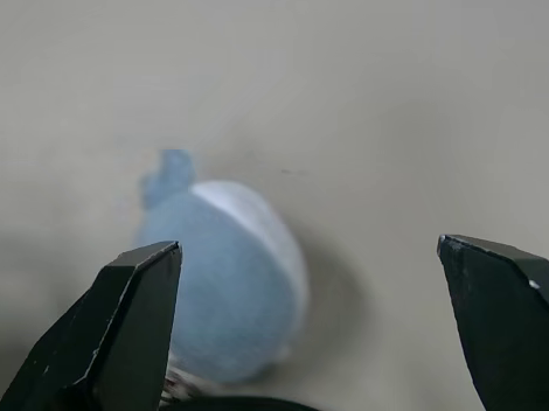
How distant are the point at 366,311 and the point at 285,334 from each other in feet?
0.143

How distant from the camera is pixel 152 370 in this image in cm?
7.9

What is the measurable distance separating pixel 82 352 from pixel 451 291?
0.075m

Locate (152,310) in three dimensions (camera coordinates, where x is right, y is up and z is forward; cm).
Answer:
(-2.2, -1.8, 8.1)

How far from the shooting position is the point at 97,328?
0.064 m

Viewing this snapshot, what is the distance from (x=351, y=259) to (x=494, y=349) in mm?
141

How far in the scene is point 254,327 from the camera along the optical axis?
181mm

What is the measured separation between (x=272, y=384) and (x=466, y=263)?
0.449 feet

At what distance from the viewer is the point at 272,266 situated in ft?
0.586

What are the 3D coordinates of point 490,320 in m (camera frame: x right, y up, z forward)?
(0.038, -0.021, 0.083)

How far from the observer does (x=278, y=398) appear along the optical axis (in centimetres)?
19.7

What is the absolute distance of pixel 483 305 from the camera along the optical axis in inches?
3.40

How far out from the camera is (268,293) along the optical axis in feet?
0.586

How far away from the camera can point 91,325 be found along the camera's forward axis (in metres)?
0.065

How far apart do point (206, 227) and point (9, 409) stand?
0.126m

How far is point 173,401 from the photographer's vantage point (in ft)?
0.641

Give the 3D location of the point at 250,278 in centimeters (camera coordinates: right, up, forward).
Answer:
(-0.9, -2.8, 17.8)
